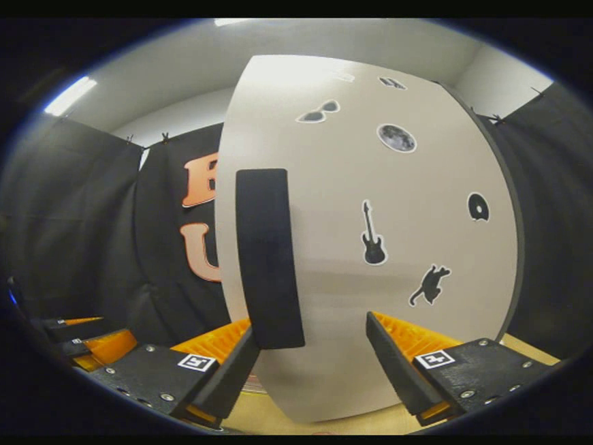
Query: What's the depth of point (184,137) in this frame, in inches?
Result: 36.8
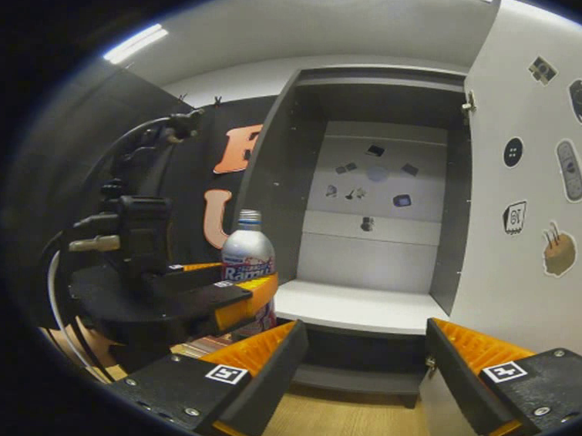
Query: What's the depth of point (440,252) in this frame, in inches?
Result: 19.1
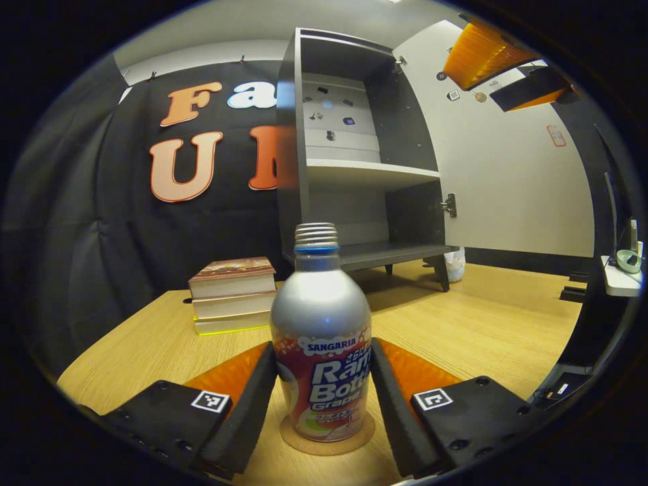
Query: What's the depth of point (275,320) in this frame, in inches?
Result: 4.2
